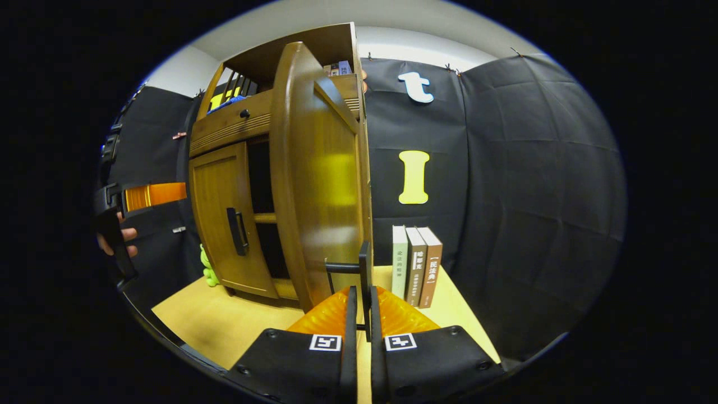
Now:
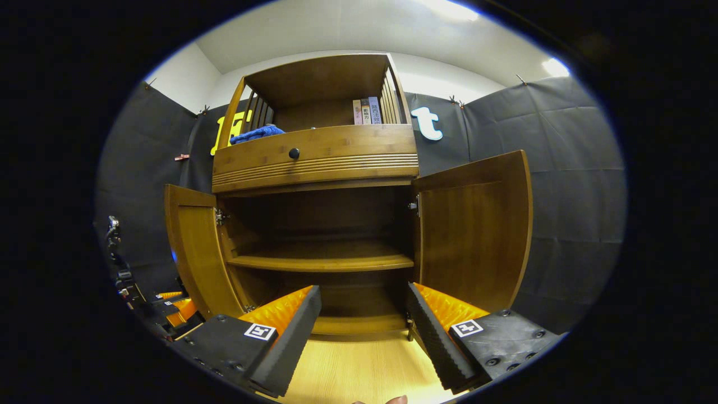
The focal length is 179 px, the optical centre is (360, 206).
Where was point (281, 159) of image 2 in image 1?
[236, 120]
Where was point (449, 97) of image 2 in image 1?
[445, 65]
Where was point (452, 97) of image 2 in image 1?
[447, 66]
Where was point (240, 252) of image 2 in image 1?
hidden
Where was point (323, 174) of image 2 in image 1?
[266, 127]
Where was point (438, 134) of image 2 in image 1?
[429, 97]
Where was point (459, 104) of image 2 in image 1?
[455, 72]
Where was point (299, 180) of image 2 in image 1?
[248, 135]
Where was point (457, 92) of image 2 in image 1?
[453, 62]
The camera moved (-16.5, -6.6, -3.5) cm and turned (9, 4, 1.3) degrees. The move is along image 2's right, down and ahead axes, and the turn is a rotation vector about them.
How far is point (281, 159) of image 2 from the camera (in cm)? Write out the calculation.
Same point in image 1: (236, 120)
Lens distortion: too large to triangulate
Depth by eye ≈ 38.4 cm
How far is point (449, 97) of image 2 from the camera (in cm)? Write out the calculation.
Same point in image 1: (445, 65)
Lens distortion: too large to triangulate
Depth by eye ≈ 97.5 cm
